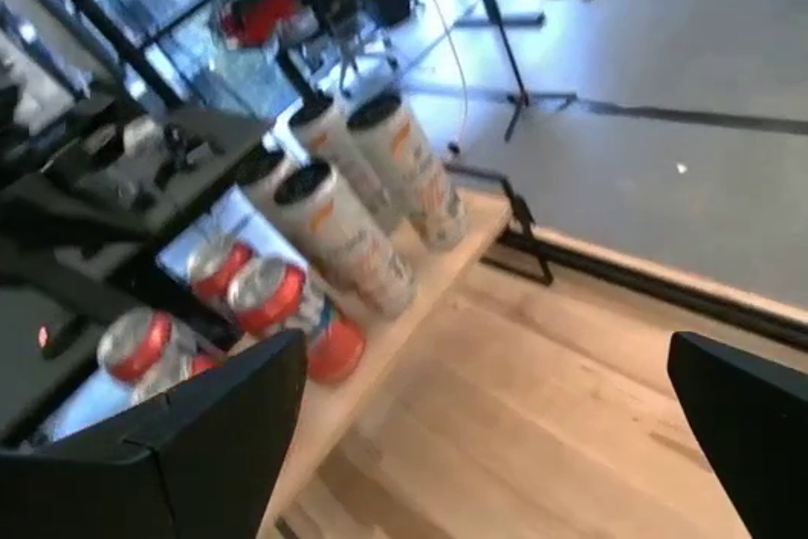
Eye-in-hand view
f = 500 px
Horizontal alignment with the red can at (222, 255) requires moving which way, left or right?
left
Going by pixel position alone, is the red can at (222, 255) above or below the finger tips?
above
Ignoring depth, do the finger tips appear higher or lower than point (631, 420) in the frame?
higher
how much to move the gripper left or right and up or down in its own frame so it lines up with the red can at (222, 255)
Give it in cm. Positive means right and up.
-21.7, -9.1
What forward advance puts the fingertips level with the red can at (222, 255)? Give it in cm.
31.9
